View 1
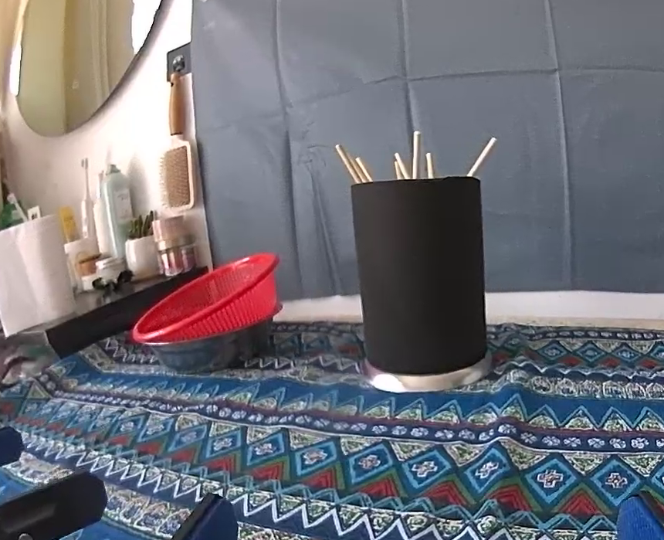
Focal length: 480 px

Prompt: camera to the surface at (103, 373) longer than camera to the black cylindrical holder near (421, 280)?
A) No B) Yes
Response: B

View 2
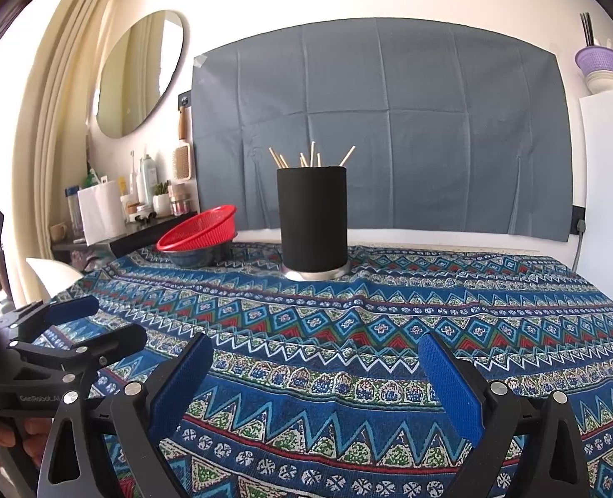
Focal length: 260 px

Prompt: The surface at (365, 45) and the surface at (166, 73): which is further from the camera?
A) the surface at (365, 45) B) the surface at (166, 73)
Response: B

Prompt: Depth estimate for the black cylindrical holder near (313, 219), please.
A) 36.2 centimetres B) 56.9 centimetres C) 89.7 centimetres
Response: A

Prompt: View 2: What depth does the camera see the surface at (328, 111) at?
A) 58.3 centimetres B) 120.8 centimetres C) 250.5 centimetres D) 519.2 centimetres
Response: A

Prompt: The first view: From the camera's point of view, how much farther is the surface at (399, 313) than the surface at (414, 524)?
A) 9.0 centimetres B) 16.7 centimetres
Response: B

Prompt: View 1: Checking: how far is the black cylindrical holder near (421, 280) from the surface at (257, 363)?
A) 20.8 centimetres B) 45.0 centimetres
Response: A

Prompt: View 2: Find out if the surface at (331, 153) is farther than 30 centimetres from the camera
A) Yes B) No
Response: A

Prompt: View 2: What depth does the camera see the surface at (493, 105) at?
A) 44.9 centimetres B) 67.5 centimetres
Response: A

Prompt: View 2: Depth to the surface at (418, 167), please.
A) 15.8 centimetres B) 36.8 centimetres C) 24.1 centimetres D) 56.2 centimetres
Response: D

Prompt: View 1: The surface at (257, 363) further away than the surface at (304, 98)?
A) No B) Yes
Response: A

